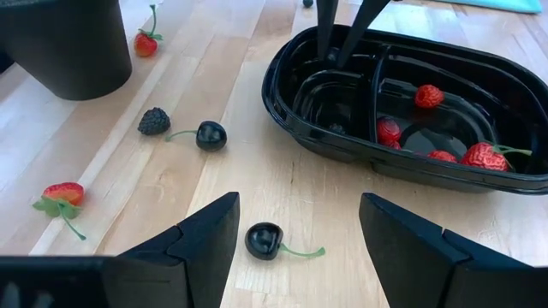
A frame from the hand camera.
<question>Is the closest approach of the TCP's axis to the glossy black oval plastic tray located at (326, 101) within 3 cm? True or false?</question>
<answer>false</answer>
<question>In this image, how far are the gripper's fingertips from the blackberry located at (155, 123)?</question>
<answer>18.0 cm</answer>
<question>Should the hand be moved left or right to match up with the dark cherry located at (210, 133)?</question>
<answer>left</answer>
